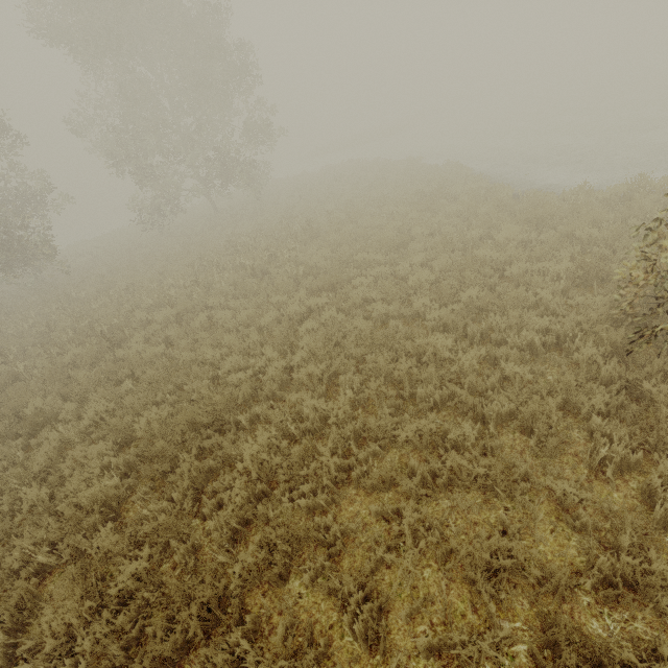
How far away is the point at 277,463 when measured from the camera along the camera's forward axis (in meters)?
5.19

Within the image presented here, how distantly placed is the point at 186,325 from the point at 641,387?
975cm

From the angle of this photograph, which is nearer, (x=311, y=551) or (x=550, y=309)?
(x=311, y=551)

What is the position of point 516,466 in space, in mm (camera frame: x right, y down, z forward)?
(2237, 1621, 4102)

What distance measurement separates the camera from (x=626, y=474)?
12.5ft

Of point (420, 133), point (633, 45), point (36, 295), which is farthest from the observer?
point (633, 45)

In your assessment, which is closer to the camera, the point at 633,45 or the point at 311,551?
the point at 311,551

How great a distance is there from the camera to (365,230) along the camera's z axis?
39.1ft

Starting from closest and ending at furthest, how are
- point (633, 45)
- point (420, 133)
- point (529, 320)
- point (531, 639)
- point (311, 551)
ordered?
point (531, 639), point (311, 551), point (529, 320), point (420, 133), point (633, 45)

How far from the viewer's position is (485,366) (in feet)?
18.8

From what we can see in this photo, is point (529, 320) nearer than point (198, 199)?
Yes

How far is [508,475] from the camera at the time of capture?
12.4 ft

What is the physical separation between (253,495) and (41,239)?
17371mm

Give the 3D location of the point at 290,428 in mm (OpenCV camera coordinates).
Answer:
(-682, 1488, 5262)

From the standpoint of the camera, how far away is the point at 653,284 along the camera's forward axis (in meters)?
4.38

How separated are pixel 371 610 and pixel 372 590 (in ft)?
0.64

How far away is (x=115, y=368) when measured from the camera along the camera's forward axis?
8.34 m

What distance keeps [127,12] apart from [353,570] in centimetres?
2389

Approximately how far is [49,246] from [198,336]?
13725 millimetres

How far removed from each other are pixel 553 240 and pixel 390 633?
819 cm

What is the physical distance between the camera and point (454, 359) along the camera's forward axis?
5.51 meters
